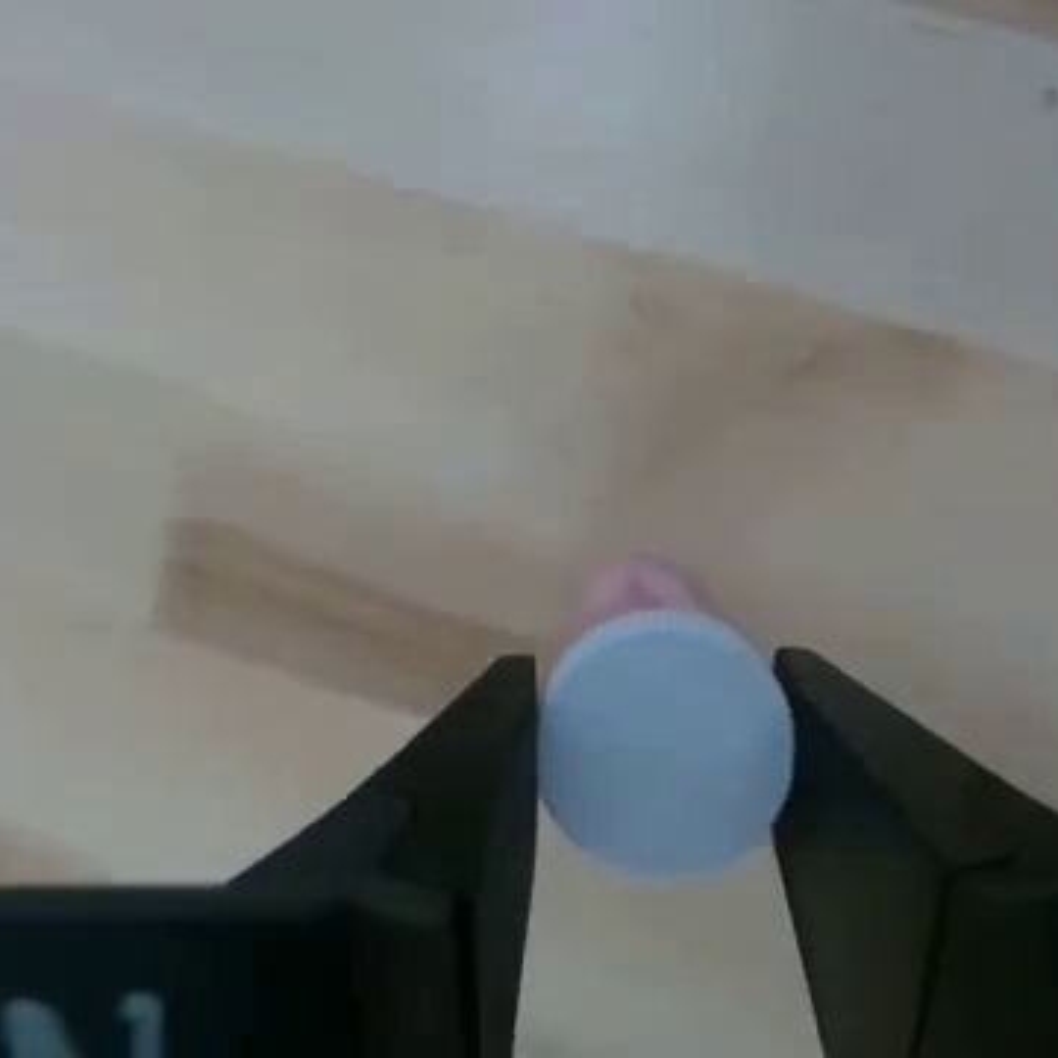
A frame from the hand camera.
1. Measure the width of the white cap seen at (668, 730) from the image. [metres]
0.024
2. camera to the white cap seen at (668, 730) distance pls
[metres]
0.092
